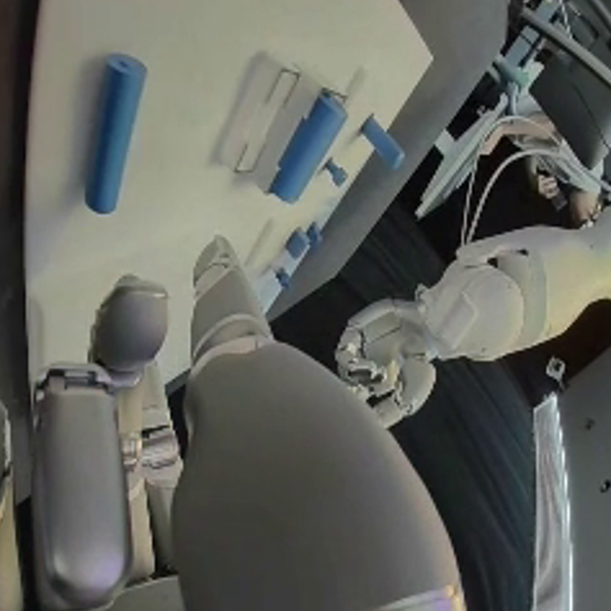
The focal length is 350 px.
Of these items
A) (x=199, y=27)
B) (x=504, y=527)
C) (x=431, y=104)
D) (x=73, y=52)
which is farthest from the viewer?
(x=504, y=527)

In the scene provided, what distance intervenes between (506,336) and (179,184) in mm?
371

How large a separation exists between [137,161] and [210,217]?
0.086 m

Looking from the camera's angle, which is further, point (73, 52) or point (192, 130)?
point (192, 130)

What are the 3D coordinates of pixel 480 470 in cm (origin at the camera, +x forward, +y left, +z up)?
(174.1, -99.6, -67.0)

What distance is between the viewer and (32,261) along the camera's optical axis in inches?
4.66

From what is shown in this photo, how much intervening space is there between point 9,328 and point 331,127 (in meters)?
0.198

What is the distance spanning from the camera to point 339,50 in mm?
210

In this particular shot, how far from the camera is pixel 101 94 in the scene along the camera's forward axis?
104 millimetres

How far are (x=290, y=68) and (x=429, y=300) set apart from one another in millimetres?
299

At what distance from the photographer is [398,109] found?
14.97 inches

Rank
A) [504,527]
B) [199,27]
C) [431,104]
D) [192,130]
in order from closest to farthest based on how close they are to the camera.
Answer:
[199,27]
[192,130]
[431,104]
[504,527]

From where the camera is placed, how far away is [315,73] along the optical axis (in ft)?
0.684

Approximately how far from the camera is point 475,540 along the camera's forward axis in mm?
1441

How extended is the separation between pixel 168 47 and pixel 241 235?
6.71 inches

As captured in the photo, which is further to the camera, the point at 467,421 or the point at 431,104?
the point at 467,421

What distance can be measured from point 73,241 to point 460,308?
1.211 ft

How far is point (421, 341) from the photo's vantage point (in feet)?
1.343

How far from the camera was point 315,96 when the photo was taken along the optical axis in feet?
0.624

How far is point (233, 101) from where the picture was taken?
0.167 m

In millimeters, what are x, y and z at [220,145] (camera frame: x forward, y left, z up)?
(183, 44, 72)

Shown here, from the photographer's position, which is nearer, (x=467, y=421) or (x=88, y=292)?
(x=88, y=292)

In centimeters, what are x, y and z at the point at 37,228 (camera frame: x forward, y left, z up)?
(11.1, 10.5, 3.0)
